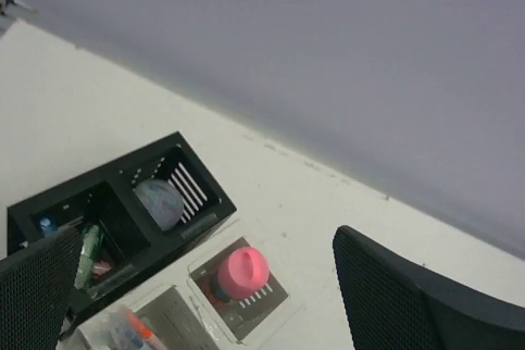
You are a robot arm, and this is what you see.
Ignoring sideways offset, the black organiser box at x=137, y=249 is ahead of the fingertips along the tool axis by 14.5 cm.
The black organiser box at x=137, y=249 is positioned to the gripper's left.
